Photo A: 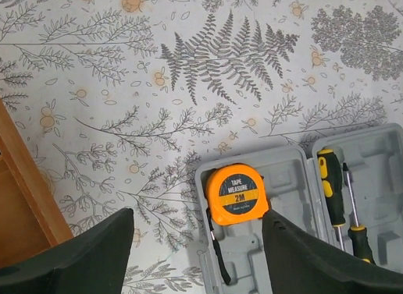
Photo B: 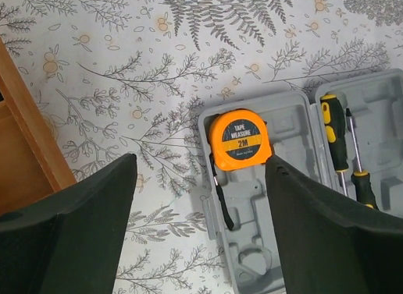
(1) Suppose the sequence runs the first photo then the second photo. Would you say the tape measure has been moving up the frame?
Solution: Yes.
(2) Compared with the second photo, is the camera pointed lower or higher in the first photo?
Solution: Higher.
